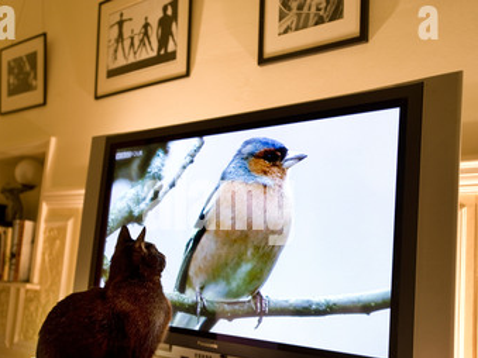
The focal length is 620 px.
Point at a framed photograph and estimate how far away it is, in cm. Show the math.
Location: (23, 75)
Edges: (14, 112), (33, 37)
Apparent size = √((33 - 14)² + (112 - 37)²) = 77 px
Actual size ≈ 34.6 cm
Distance = focal length × actual size / apparent size = 620 × 34.6 / 77 = 278.6 cm
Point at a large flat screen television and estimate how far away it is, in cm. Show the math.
Location: (301, 237)
Edges: (86, 195), (453, 268)
Apparent size = √((453 - 86)² + (268 - 195)²) = 374 px
Actual size ≈ 89.8 cm
Distance = focal length × actual size / apparent size = 620 × 89.8 / 374 = 148.9 cm
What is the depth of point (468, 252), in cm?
151.3
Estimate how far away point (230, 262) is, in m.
1.577
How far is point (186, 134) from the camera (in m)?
1.782
